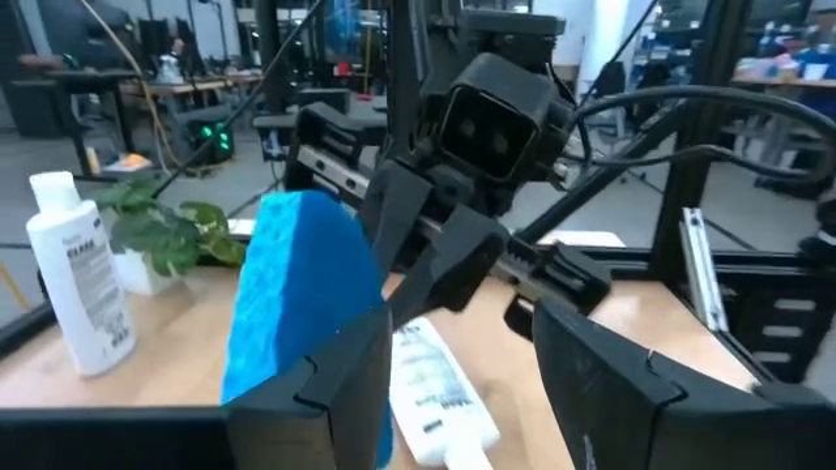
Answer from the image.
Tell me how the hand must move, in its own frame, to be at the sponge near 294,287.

left 0.042 metres, up 0.008 metres and back 0.001 metres

